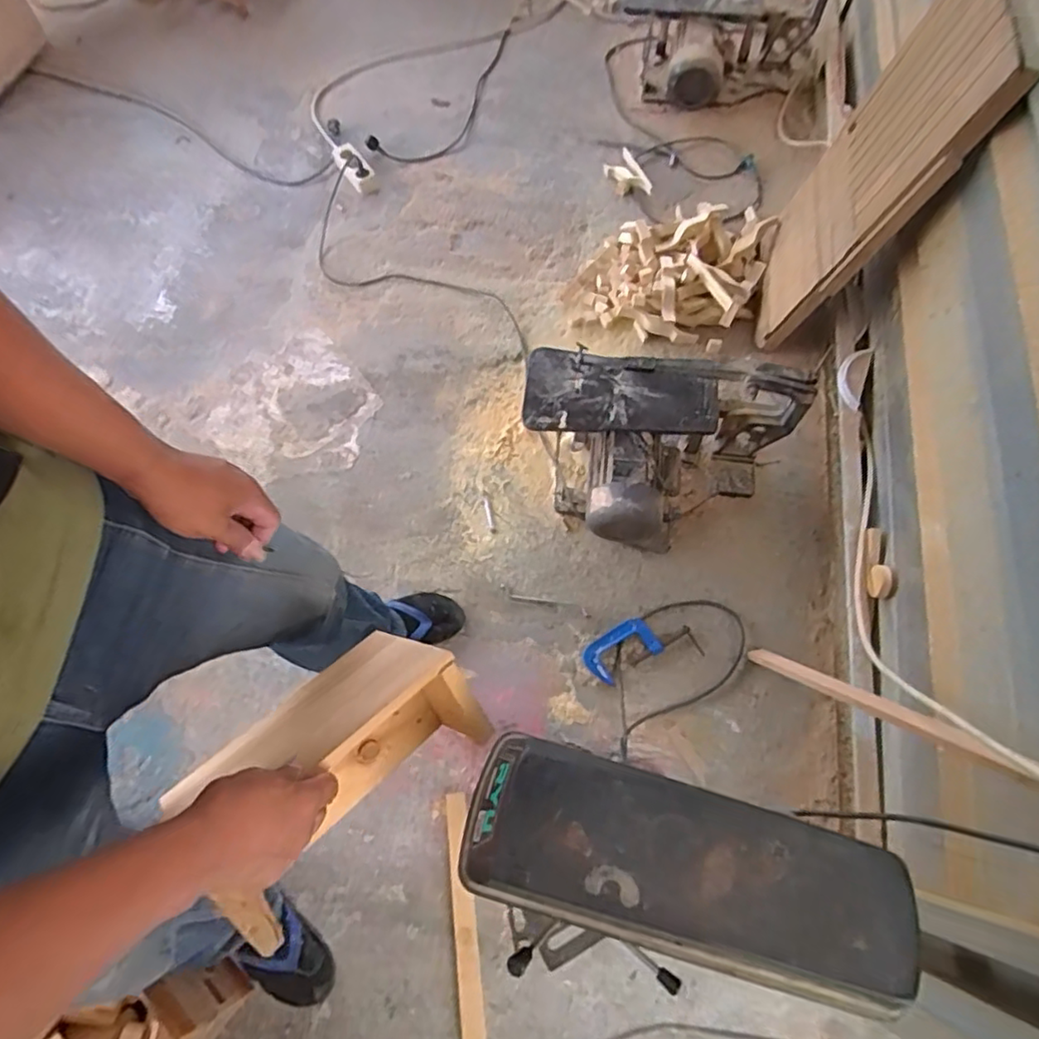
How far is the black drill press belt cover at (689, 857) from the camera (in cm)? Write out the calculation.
Endpoints: (471, 804), (919, 947)
True span ≈ 41.0 cm
Span in pixels = √((919 - 471)² + (947 - 804)²) = 470 px
Focal length ≈ 630 px
Depth = focal length × true span / span in pixels = 630 × 41.0 / 470 = 55.0 cm
